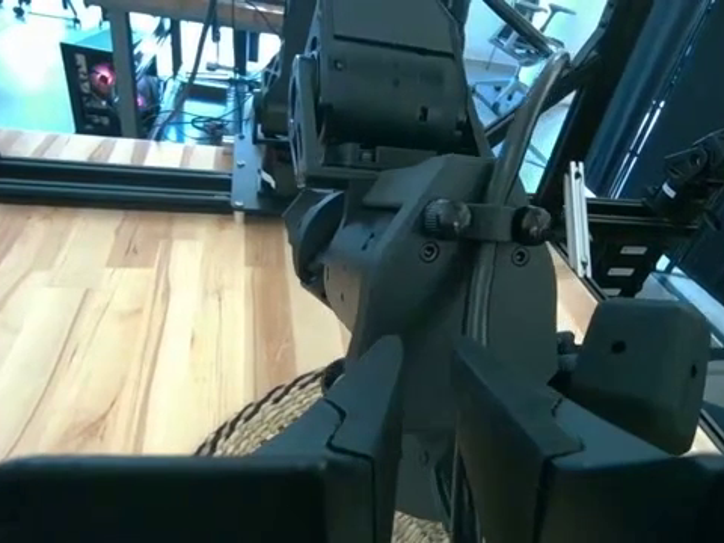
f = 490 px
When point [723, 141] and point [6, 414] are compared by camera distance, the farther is point [723, 141].
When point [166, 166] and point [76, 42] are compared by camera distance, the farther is point [76, 42].
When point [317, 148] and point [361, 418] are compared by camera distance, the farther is point [317, 148].
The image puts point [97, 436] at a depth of 35 cm.
